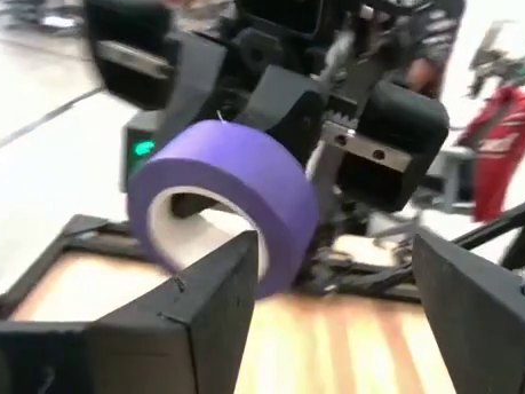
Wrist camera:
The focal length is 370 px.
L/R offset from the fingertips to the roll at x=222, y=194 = Left: 34 millimeters.
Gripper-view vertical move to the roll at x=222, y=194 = Up.
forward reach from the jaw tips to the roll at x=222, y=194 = 6 millimeters.
